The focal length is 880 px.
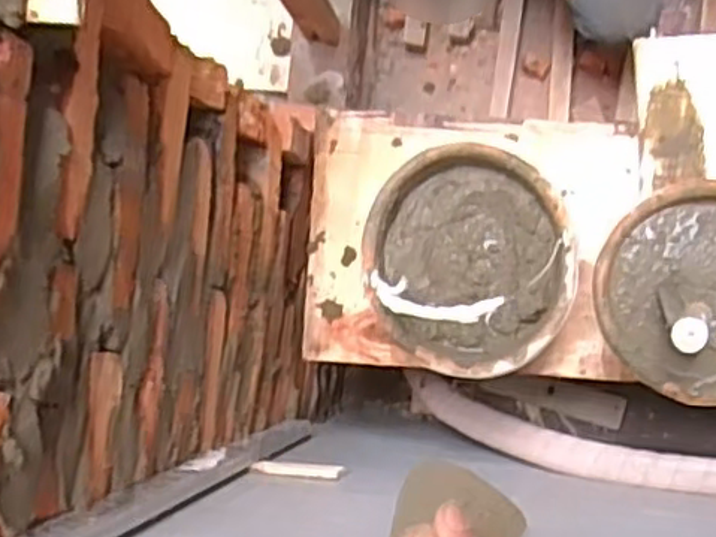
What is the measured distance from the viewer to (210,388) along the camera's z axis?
998mm

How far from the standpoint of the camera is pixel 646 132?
112.8cm

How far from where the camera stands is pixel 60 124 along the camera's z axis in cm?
68.7

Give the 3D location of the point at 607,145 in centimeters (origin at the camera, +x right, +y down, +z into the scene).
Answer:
(33.6, -16.2, 115.8)

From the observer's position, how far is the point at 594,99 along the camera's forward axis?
1.696 m

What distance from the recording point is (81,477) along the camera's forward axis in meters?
0.727

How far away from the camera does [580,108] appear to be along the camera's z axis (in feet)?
5.571

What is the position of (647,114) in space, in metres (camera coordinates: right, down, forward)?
(0.379, -0.199, 1.124)

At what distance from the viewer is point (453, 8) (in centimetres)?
173.6

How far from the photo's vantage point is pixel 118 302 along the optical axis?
0.775m

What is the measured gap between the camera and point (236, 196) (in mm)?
1056

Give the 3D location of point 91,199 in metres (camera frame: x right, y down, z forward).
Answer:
(-0.198, -0.048, 0.731)
